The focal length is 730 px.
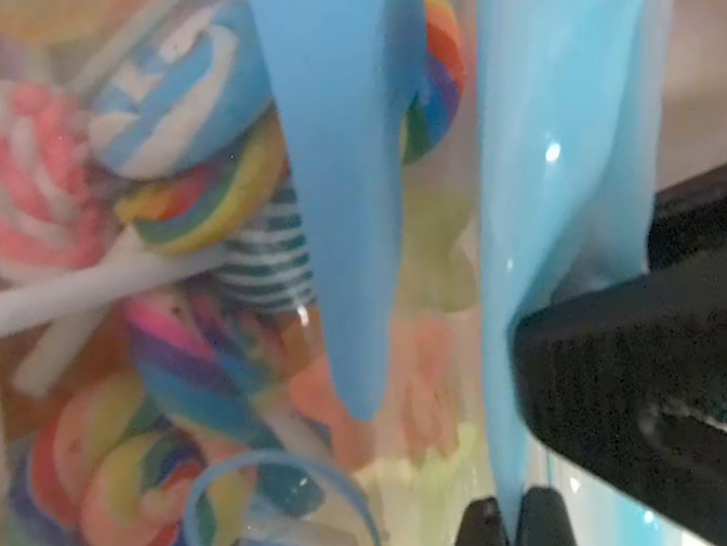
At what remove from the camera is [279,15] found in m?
0.077

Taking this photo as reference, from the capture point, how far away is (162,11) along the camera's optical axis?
9.5 cm

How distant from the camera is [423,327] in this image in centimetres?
11.4

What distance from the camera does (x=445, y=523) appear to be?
0.415 feet

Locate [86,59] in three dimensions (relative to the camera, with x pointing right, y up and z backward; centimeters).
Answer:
(-3.4, 2.6, -9.6)

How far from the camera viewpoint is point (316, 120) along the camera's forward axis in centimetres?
7.9

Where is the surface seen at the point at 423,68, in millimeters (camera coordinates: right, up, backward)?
(7, 23, -87)

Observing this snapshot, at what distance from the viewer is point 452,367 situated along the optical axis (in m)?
0.118

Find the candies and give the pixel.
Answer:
(41, 170)

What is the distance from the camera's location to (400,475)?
12.2cm

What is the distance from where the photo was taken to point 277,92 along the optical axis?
7.6cm
